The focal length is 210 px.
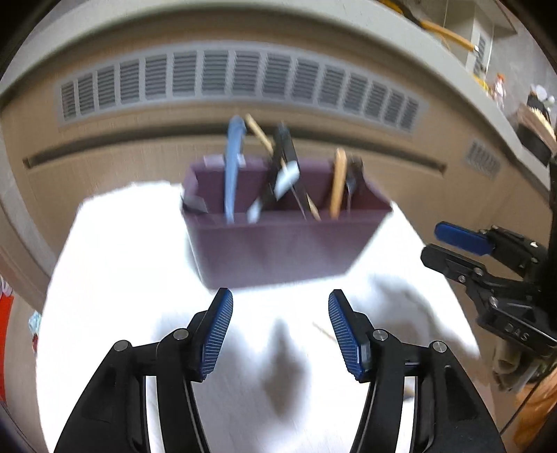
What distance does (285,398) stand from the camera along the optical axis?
0.479 feet

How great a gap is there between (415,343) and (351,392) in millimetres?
105

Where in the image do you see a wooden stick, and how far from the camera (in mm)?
(338,181), 218 mm

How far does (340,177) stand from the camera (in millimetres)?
217

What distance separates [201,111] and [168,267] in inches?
7.62

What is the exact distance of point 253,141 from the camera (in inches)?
10.81

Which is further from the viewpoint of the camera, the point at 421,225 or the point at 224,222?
the point at 421,225

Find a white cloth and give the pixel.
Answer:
[122,279]

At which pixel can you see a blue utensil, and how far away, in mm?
(232,167), 185 mm

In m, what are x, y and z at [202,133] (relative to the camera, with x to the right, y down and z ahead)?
(-0.104, -0.139, 0.255)

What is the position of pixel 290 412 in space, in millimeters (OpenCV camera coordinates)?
(10, 151, 137)

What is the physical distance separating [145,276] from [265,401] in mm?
176

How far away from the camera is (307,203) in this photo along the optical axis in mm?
216

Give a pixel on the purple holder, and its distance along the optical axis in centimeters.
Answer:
(278, 251), 17.6 centimeters

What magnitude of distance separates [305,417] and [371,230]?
0.599 ft

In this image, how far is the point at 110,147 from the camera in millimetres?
221

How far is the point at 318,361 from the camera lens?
0.575ft

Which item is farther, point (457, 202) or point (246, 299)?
point (457, 202)

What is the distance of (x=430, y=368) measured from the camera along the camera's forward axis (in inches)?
2.00

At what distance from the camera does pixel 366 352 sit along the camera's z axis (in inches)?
2.62
